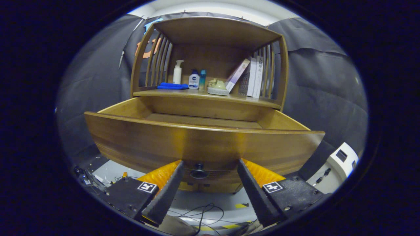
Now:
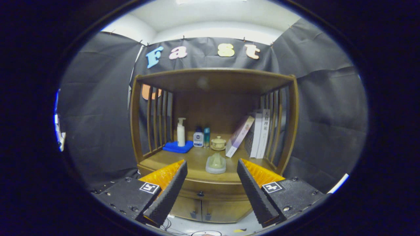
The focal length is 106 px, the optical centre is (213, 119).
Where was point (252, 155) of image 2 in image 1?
[248, 94]
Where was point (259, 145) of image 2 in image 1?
[255, 84]
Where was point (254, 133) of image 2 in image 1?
[250, 73]
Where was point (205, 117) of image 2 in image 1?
[202, 63]
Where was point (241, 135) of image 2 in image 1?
[239, 72]
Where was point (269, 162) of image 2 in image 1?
[266, 98]
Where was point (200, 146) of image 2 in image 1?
[195, 88]
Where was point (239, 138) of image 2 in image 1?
[237, 75]
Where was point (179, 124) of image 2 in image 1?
[177, 66]
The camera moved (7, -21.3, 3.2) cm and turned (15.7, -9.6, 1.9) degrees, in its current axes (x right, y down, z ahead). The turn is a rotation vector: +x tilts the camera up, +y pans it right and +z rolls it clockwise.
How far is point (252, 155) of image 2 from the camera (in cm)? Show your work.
In image 1: (248, 94)
Lens distortion: too large to triangulate
Estimated depth ≈ 44.1 cm
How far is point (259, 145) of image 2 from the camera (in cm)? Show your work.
In image 1: (255, 84)
Lens distortion: too large to triangulate
Estimated depth ≈ 43.0 cm
